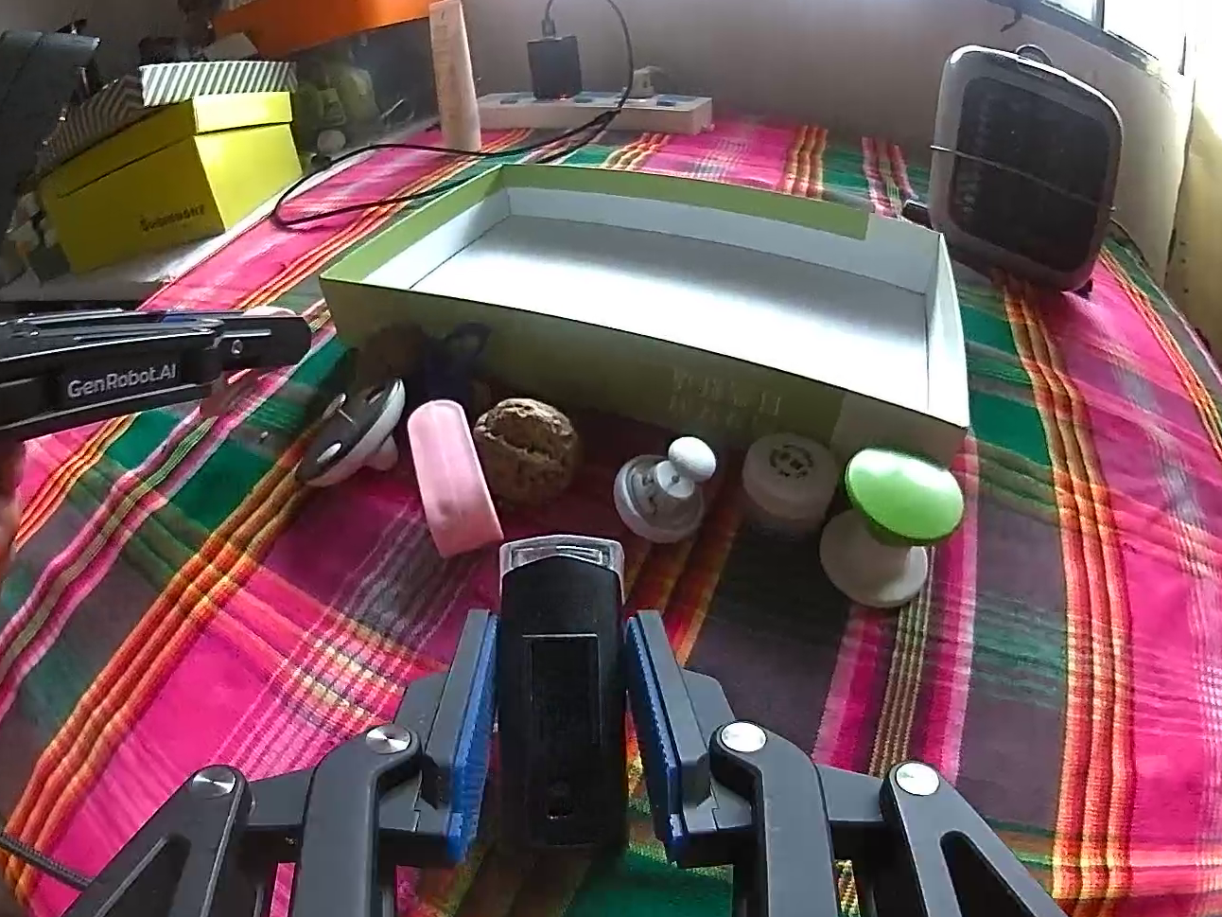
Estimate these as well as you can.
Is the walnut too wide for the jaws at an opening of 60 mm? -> No.
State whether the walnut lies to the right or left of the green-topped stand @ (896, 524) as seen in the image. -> left
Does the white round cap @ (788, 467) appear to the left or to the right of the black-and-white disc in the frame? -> right
